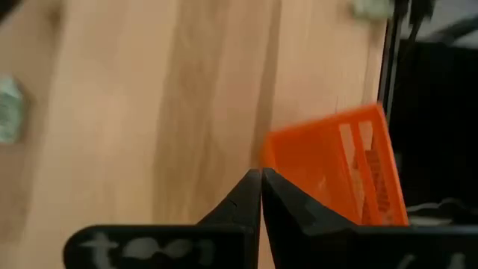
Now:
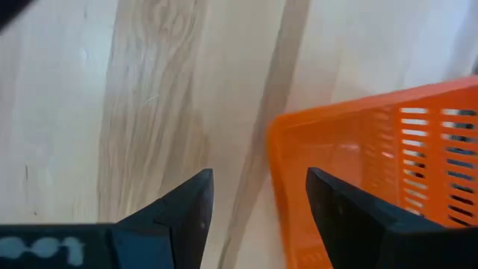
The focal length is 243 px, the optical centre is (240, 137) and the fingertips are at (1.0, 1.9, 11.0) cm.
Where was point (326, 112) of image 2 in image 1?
[295, 131]
